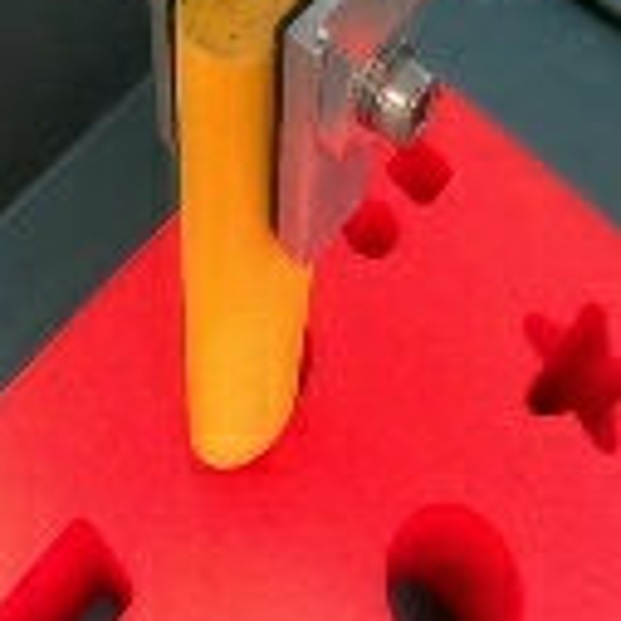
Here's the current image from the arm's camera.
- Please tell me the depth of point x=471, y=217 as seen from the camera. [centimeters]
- About 25 cm.
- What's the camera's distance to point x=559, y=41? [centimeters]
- About 36 cm.
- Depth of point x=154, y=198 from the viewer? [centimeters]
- About 30 cm.
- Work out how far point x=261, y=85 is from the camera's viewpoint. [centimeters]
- About 12 cm.
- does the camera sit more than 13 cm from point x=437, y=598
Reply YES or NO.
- YES.
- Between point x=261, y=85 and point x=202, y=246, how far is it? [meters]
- About 0.03 m.
